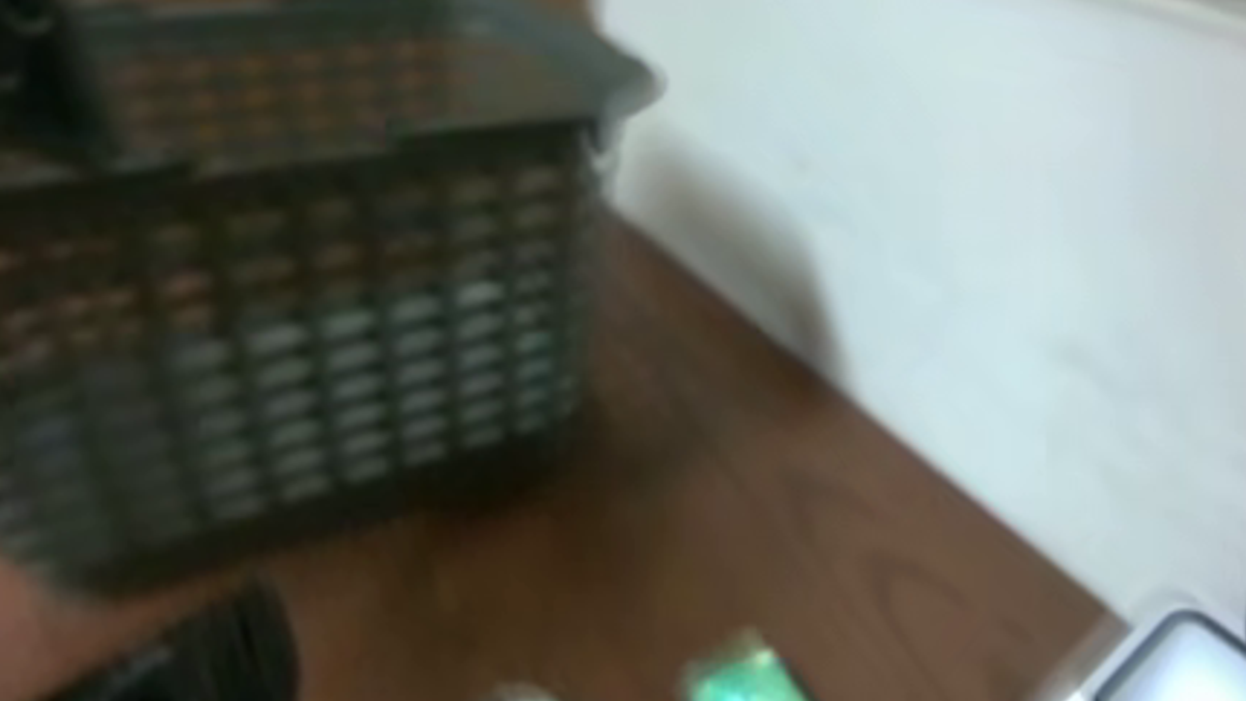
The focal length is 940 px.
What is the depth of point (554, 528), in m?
0.612
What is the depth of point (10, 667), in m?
0.491
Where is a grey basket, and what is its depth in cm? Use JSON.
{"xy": [218, 343], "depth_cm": 46.4}
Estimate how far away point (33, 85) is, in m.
0.287
